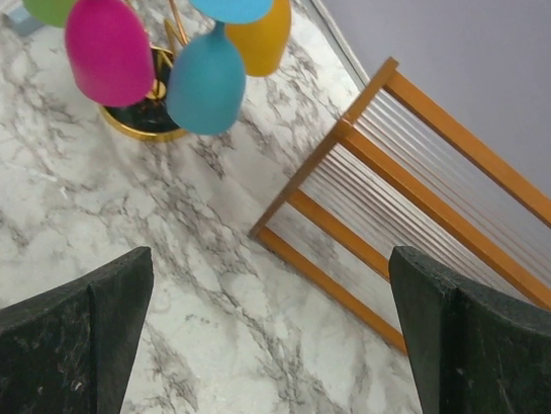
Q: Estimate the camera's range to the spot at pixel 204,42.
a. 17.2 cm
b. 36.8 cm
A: b
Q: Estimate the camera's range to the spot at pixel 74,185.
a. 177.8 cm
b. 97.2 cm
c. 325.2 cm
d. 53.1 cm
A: d
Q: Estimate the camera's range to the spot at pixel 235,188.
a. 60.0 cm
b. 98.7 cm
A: a
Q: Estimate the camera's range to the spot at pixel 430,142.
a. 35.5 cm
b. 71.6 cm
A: a
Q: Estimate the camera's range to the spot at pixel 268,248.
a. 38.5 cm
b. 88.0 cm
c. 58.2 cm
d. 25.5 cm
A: c
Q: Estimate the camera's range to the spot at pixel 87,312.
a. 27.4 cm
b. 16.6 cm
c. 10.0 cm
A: c
